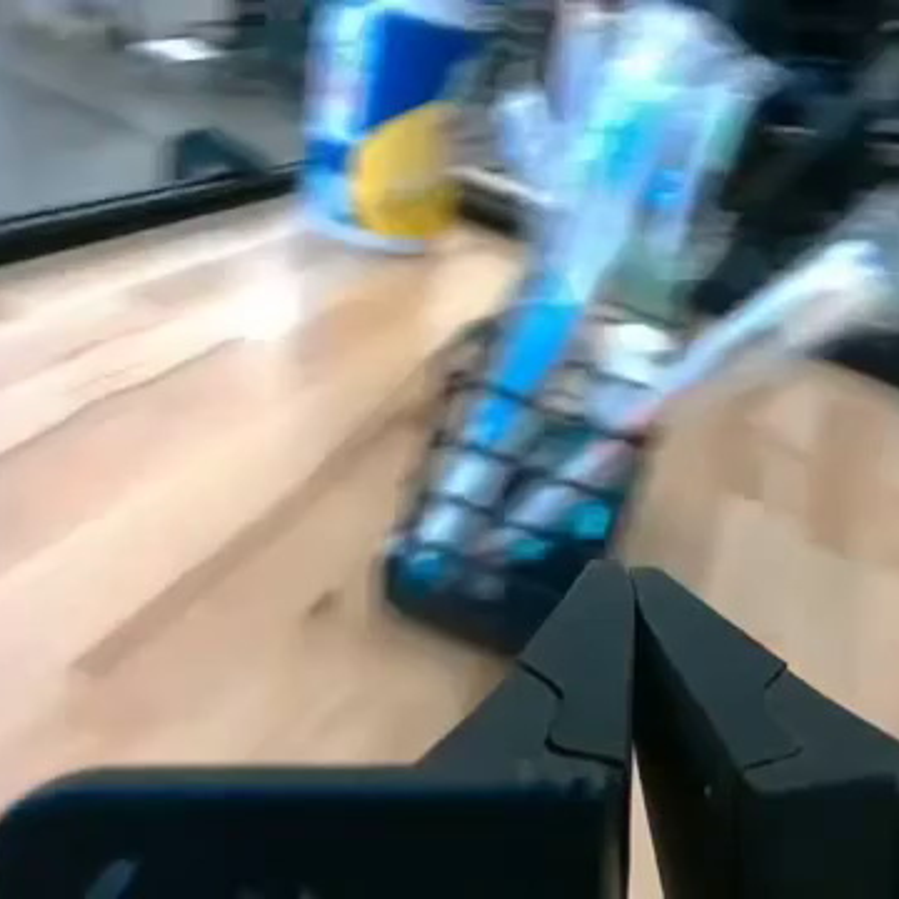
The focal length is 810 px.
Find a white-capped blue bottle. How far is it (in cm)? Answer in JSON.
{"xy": [390, 46], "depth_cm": 50.5}
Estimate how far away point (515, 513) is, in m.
0.271
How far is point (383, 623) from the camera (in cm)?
29.5
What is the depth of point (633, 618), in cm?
8.8
